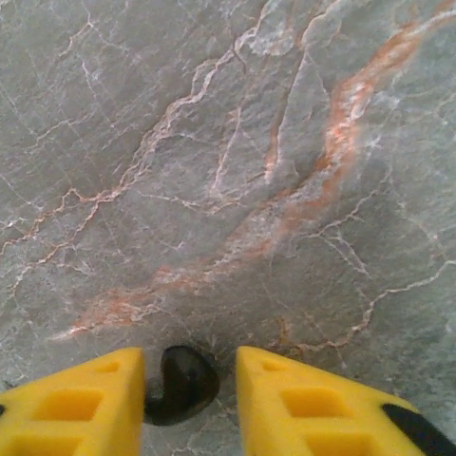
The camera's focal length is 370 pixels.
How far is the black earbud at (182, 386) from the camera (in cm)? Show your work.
True size: about 2.1 cm
Opposite edges: (161, 426), (201, 352)
Apparent size = sqrt((201 - 161)^2 + (426 - 352)^2) = 84 px
Depth = focal length * true size / apparent size = 370 * 2.1 / 84 = 9.2 cm
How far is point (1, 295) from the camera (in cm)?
11.9
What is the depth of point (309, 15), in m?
0.084
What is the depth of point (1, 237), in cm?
11.7
